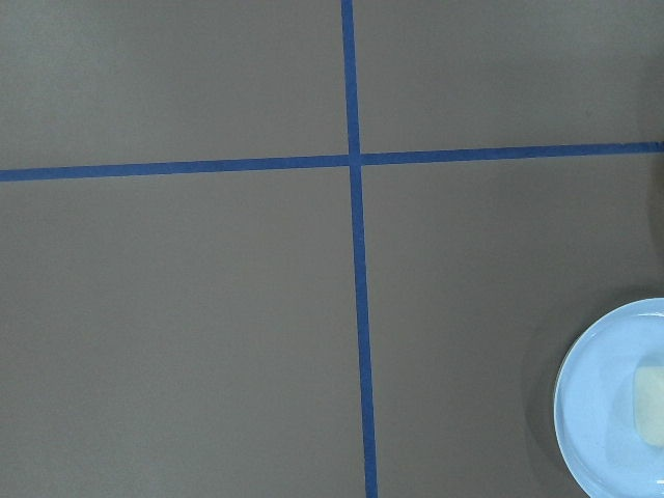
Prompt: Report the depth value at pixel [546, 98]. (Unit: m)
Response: around 0.415 m

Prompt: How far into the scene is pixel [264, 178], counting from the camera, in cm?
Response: around 40.7 cm

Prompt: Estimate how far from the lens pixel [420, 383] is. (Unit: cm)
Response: around 40.3 cm

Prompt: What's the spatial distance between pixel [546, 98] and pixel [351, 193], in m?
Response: around 0.188 m

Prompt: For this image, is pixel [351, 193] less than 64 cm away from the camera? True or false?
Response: true

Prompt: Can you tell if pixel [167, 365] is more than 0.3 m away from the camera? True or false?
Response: true

